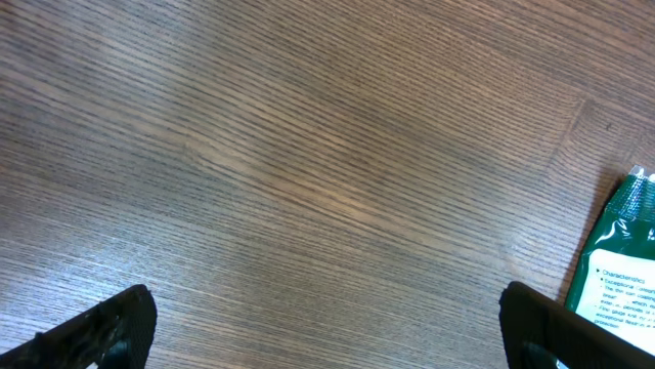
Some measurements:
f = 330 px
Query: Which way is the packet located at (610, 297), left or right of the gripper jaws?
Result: right
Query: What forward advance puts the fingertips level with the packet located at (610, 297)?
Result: approximately 66 millimeters
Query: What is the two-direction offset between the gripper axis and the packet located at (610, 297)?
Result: 156 millimeters right; 64 millimeters down
